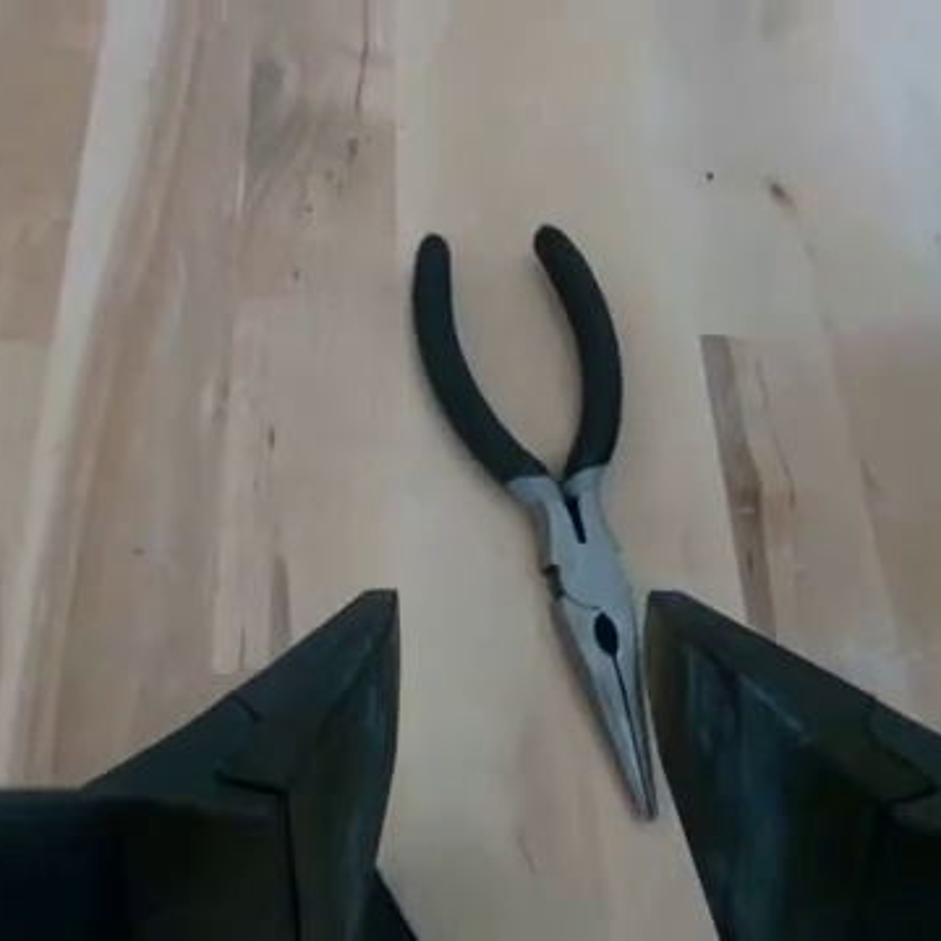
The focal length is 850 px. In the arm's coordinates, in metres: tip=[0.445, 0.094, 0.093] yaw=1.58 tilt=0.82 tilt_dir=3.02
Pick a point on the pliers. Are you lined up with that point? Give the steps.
Pliers: at (552, 471)
Where the gripper would land if lowered vertically: (434, 734)
Gap right in the picture ≈ 0.031 m
Gap up in the picture ≈ 0.068 m
Picture right, in the arm's axes = (cos(yaw), sin(yaw)) = (cos(1.58), sin(1.58)) = (-0.009, 1.000)
Picture up, in the arm's axes = (-sin(yaw), cos(yaw)) = (-1.000, -0.009)
Move = gap right · picture right + gap up · picture up = 0.031 · (-0.009, 1.000) + 0.068 · (-1.000, -0.009) = (-0.068, 0.030) m
Target = tip + move = (0.445, 0.094) + (-0.068, 0.030) = (0.377, 0.124) m
Length of the move = √((-0.068)² + 0.030²) = 0.074 m
Lined up (within 0.02 m)? 0.074 ≥ 0.02, so no
